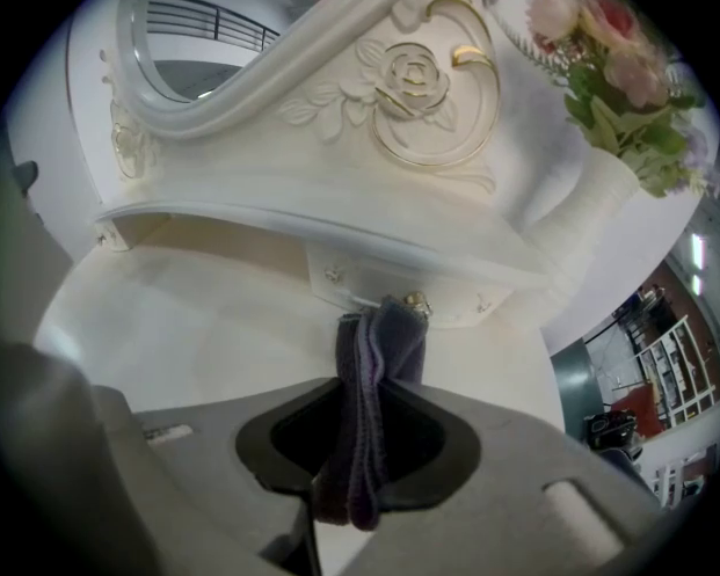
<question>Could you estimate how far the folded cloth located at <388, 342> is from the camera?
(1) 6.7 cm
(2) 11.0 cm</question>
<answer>2</answer>
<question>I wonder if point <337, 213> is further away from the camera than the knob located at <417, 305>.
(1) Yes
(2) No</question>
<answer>2</answer>
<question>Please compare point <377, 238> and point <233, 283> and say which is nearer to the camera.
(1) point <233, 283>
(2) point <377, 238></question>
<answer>2</answer>
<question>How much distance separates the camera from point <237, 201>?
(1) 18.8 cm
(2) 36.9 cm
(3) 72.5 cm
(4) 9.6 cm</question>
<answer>4</answer>
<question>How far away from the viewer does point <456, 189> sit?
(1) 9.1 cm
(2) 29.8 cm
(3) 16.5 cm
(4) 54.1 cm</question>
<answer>3</answer>
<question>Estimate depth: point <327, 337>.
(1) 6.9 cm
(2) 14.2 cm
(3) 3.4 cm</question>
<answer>2</answer>
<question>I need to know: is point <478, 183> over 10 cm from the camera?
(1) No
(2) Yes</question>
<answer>2</answer>
